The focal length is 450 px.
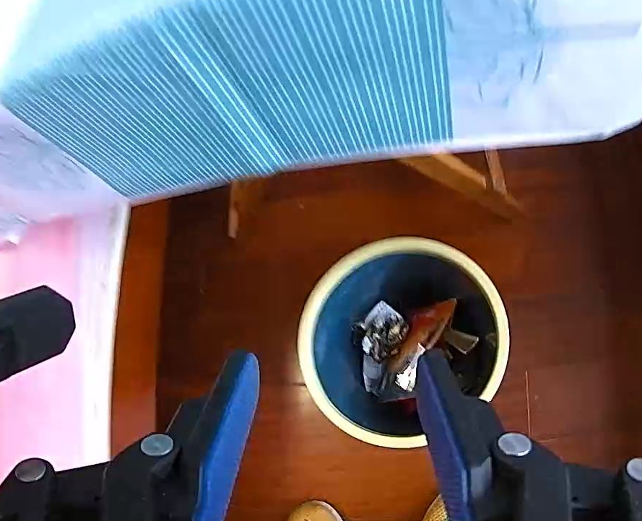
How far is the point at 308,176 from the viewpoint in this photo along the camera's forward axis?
870 millimetres

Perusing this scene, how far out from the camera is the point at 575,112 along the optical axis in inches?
8.08

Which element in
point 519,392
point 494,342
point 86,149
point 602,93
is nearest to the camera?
point 602,93

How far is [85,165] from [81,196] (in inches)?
1.93

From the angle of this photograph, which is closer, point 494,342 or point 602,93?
point 602,93

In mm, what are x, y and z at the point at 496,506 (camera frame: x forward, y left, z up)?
(67, -31, -45)

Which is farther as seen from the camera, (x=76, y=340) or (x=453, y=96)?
(x=76, y=340)

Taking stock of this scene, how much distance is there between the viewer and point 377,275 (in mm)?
592

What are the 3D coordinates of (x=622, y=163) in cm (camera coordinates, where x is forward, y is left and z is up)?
(68.7, -56.7, 17.8)

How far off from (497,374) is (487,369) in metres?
0.036

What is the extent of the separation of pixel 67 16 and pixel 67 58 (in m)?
0.044

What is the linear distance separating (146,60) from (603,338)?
0.752m

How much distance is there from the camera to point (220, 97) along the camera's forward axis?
0.200m

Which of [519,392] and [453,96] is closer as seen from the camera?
[453,96]

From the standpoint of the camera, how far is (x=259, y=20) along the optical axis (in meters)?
0.157

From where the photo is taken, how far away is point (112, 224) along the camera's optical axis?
606mm

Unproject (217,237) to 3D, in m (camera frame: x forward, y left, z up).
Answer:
(0.896, 0.212, 0.047)

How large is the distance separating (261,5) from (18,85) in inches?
5.66

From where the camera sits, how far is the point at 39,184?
0.866 feet

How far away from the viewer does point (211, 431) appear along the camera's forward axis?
8.6 cm

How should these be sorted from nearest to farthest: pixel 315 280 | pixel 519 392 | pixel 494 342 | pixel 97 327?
pixel 494 342
pixel 97 327
pixel 519 392
pixel 315 280

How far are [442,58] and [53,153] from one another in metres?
0.225

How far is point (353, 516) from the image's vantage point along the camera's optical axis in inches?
27.07
